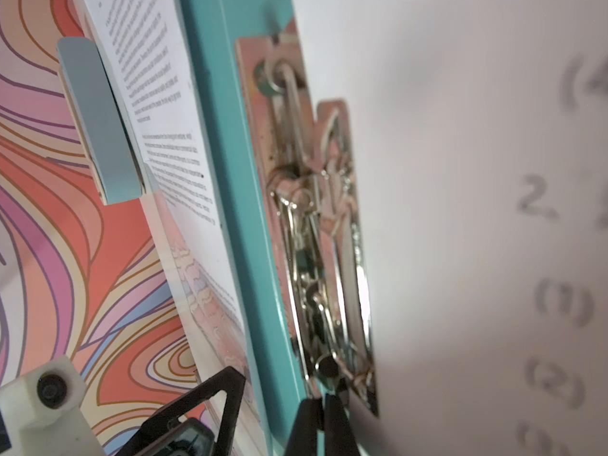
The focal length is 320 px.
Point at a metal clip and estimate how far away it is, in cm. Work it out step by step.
Position in the image: (304, 157)
Endpoints: (284, 40), (347, 389)
Apparent size = sqrt((347 - 284)**2 + (389 - 40)**2) = 355 px
True size ~ 8.1 cm
Distance from the camera = focal length * true size / apparent size = 320 * 8.1 / 355 = 7.3 cm
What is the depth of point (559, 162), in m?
0.035
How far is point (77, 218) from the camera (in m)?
0.457
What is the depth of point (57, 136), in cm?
43.2
